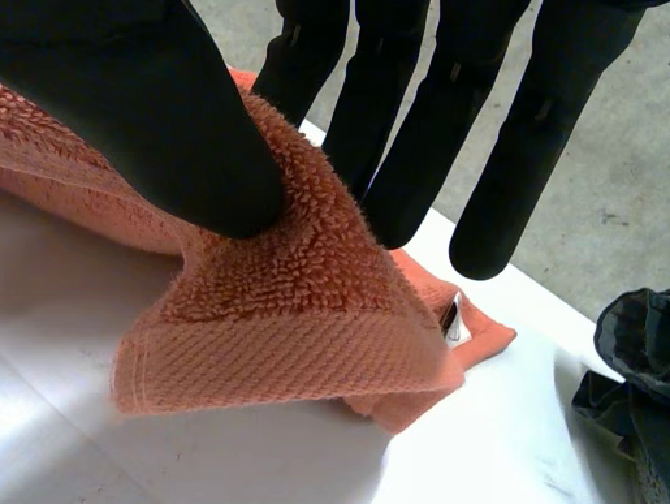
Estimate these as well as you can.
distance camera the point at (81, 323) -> roughly 187 millimeters
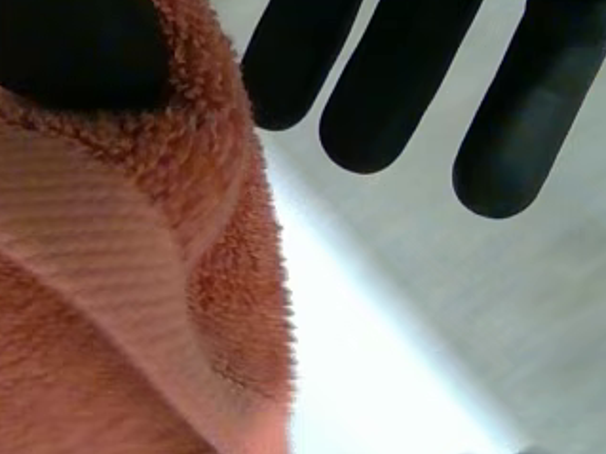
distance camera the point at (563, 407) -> roughly 599 millimeters
